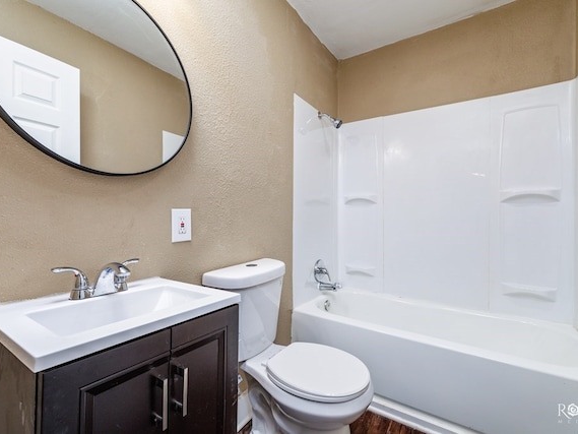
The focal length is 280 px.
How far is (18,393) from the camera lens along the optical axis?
555mm

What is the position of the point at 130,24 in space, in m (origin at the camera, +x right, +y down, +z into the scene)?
(-0.58, -0.70, 1.01)

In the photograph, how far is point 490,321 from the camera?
183 cm

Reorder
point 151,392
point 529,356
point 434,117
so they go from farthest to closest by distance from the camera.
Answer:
1. point 434,117
2. point 529,356
3. point 151,392

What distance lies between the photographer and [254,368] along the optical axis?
128 centimetres

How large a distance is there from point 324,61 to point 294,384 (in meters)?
2.30

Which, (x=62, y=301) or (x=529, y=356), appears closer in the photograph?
(x=62, y=301)

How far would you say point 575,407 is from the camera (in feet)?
3.85

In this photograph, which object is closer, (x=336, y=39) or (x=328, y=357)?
(x=328, y=357)

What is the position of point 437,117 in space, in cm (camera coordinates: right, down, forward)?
(110, -74, 207)

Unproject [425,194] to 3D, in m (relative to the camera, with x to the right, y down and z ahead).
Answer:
(1.02, -0.17, 2.10)

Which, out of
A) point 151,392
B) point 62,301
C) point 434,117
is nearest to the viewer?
point 151,392

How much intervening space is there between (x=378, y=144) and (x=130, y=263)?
1.99 m

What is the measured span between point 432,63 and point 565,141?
39.8 inches

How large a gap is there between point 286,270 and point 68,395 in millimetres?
1369

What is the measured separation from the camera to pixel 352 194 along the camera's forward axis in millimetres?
2400

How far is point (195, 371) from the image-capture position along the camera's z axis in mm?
752

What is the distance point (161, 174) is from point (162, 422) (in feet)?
2.70

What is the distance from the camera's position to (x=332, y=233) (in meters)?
2.37

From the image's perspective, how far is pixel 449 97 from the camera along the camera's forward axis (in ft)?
6.72

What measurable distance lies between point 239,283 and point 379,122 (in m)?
1.80

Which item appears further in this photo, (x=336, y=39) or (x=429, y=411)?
(x=336, y=39)

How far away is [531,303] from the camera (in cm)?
177
